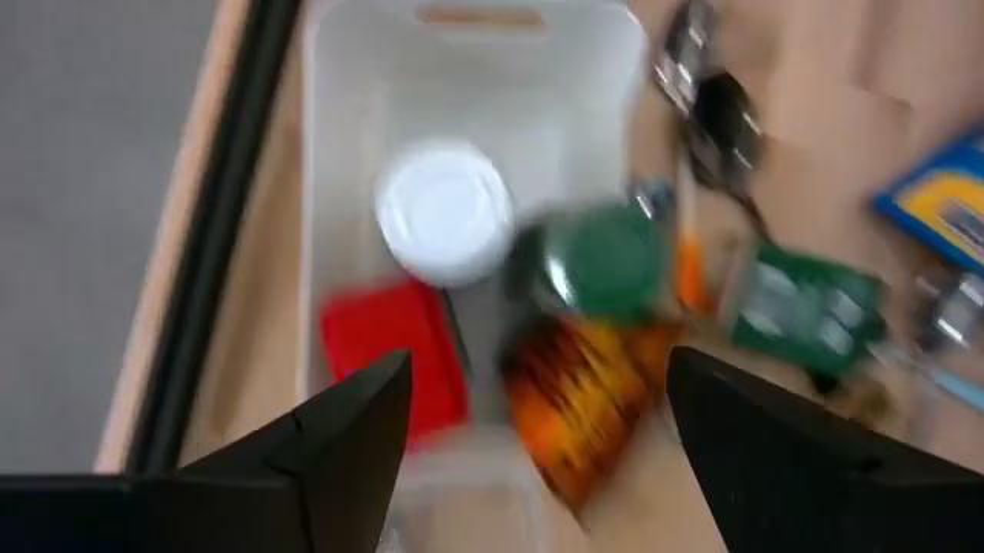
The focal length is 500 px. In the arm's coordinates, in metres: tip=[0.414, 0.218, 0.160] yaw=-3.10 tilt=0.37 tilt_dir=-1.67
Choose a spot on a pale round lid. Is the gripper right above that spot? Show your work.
Pale round lid: pixel (446, 220)
Spot straight below the gripper: (500, 320)
Offset right in the image ≈ -0.023 m
Offset up in the image ≈ 0.040 m
Image right, in the arm's axes = (cos(yaw), sin(yaw)) = (cos(-3.10), sin(-3.10)) = (-0.999, -0.042)
Image up, in the arm's axes = (-sin(yaw), cos(yaw)) = (0.042, -0.999)
Move = offset right × image right + offset up × image up = -0.023 × (-0.999, -0.042) + 0.040 × (0.042, -0.999) = (0.025, -0.039) m
Target = tip + move = (0.414, 0.218) + (0.025, -0.039) = (0.439, 0.179) m
Distance to move = √(0.025² + (-0.039)²) = 0.046 m
Lined up (within 0.02 m)? 0.046 ≥ 0.02, so no
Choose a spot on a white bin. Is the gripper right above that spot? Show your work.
White bin: pixel (514, 79)
Spot straight below the gripper: (500, 320)
Offset right in the image ≈ 0.009 m
Offset up in the image ≈ 0.136 m
Image right, in the arm's axes = (cos(yaw), sin(yaw)) = (cos(-3.10), sin(-3.10)) = (-0.999, -0.042)
Image up, in the arm's axes = (-sin(yaw), cos(yaw)) = (0.042, -0.999)
Move = offset right × image right + offset up × image up = 0.009 × (-0.999, -0.042) + 0.136 × (0.042, -0.999) = (-0.003, -0.136) m
Target = tip + move = (0.414, 0.218) + (-0.003, -0.136) = (0.411, 0.082) m
Distance to move = √((-0.003)² + (-0.136)²) = 0.136 m
Lined up (within 0.02 m)? 0.136 ≥ 0.02, so no
